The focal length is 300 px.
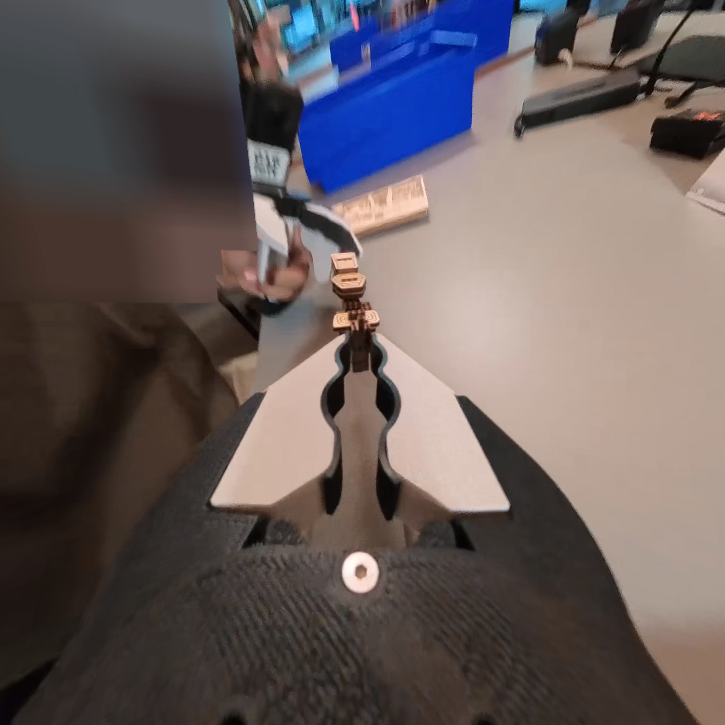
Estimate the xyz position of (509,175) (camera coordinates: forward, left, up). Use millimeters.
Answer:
(380, -183, 233)

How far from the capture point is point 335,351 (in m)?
0.116

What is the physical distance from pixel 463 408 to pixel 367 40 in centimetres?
170.2

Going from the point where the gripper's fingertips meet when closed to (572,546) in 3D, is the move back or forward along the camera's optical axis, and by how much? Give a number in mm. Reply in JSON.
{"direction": "back", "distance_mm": 95}

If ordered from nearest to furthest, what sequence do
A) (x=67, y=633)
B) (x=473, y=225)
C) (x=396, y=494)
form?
(x=396, y=494), (x=67, y=633), (x=473, y=225)

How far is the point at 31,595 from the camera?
0.625 feet

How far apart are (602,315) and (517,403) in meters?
0.096

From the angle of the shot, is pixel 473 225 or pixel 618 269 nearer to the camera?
pixel 618 269

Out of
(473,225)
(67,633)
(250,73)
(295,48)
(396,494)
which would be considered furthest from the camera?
(295,48)

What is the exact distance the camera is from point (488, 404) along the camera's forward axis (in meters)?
0.211

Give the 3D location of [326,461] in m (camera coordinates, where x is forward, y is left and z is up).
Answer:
(0.073, 0.009, -0.024)

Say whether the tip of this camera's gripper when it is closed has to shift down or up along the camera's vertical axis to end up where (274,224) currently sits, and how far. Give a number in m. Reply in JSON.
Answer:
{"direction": "up", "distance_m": 0.082}

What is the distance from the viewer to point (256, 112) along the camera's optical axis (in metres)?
0.262

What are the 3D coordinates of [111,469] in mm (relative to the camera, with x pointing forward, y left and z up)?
(251, 207, -88)

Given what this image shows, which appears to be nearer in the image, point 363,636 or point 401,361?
point 363,636

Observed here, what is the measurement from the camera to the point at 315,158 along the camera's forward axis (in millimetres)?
496

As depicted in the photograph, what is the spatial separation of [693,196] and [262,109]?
0.374 meters

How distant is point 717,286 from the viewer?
0.206 metres

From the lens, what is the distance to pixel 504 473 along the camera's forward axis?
0.071m

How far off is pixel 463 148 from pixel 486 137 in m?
0.038

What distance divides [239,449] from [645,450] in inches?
8.12

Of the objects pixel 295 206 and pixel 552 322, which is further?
pixel 295 206

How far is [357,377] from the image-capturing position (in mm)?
266

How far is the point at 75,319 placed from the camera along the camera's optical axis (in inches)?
10.58

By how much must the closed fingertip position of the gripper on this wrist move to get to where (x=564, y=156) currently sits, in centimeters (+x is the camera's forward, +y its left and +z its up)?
(21.0, -24.1, 23.1)

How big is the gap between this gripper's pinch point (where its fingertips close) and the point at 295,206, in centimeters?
20.1

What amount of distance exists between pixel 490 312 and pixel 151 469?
329 mm
